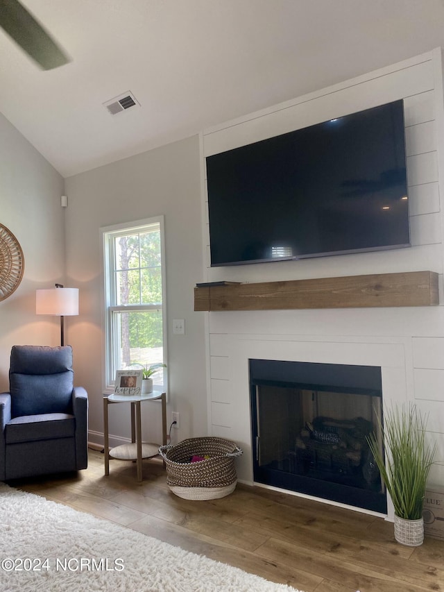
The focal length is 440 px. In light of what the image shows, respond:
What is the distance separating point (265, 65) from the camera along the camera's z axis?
2713 mm

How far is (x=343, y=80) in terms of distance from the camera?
2607 millimetres

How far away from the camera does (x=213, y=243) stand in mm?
3053

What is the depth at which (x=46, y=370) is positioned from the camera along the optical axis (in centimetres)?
355

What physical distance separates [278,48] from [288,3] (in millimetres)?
258

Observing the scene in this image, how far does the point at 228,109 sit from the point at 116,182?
1295mm

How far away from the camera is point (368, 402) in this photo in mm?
2561

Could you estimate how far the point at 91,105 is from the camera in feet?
11.2

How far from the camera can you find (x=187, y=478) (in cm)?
273

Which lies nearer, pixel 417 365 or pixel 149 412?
pixel 417 365

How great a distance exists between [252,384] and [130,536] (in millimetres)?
1161

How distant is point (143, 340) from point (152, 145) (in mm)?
1590

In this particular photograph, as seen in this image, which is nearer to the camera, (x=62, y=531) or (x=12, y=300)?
(x=62, y=531)

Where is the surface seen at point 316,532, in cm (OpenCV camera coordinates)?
(49, 122, 229)

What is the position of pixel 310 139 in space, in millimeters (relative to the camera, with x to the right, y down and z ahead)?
(518, -918, 2598)

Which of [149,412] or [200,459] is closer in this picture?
[200,459]

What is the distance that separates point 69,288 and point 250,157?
205 centimetres

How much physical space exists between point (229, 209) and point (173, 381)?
54.1 inches

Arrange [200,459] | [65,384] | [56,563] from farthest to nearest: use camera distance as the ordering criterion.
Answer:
[65,384] → [200,459] → [56,563]

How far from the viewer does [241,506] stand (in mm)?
2629

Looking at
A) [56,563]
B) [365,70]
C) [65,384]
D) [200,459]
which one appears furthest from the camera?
[65,384]

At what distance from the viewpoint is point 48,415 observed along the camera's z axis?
3.25 meters

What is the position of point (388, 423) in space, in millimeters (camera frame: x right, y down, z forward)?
(897, 689, 2396)
